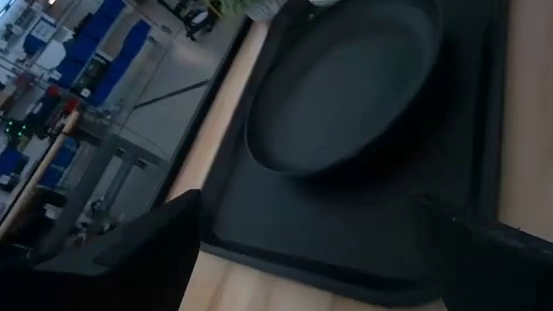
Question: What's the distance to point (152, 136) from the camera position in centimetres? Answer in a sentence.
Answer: The range from the camera to point (152, 136) is 380.6 centimeters.

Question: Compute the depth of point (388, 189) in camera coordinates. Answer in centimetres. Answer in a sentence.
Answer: The camera is separated from point (388, 189) by 27.9 centimeters.

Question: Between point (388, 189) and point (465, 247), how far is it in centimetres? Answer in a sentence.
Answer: A straight line from point (465, 247) to point (388, 189) would be 20.7 centimeters long.

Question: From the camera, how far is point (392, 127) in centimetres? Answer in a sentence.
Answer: Point (392, 127) lies at roughly 27.2 centimeters from the camera.

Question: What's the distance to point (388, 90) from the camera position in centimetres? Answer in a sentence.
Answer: The estimated depth of point (388, 90) from the camera is 32.6 centimeters.

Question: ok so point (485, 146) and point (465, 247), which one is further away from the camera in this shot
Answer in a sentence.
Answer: Measured from the camera, the farther of point (485, 146) and point (465, 247) is point (485, 146).

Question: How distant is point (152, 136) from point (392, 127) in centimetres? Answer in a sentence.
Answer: Measured point to point, point (392, 127) and point (152, 136) are 386.3 centimeters apart.

